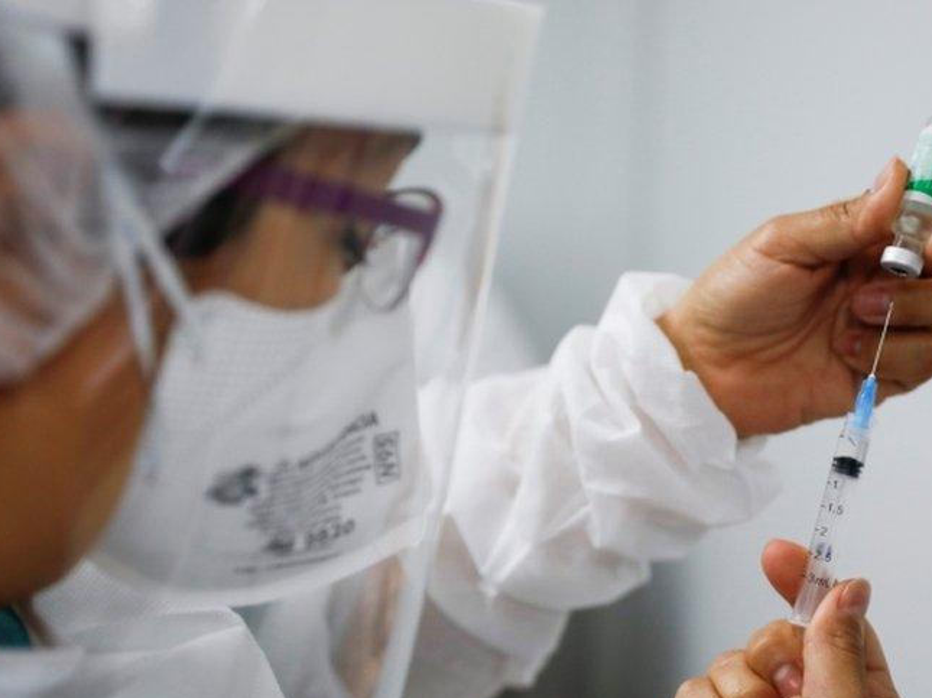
Going straight from the syringe seen at (838, 494) to the vaccine vial seen at (926, 192) covers 10.6 cm.
To fit around the white face mask, the fingers should spread 10.7 cm.
